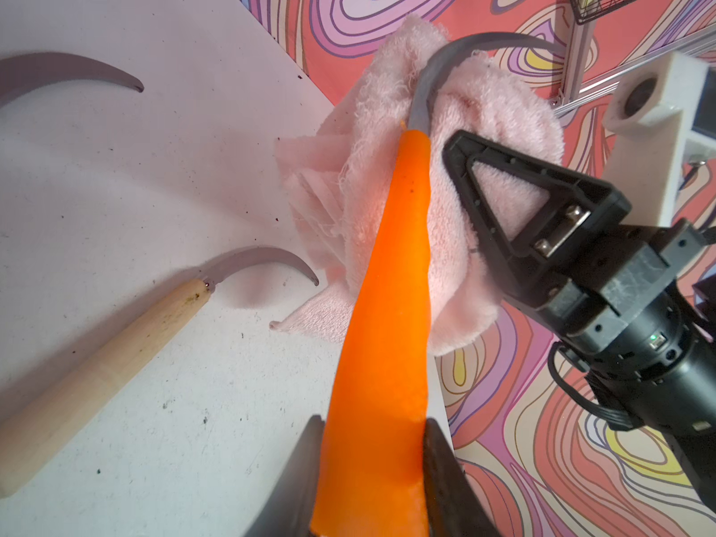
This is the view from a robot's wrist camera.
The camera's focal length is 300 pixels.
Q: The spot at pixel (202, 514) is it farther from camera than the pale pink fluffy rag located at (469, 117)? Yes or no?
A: yes
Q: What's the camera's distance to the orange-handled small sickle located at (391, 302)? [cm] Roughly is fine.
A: 10 cm
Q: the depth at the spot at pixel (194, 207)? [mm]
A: 254 mm
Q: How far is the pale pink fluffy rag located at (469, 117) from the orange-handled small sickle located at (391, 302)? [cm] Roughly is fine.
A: 11 cm
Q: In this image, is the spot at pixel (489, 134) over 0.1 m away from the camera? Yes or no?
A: yes
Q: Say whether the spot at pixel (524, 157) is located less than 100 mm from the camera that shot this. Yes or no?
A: no
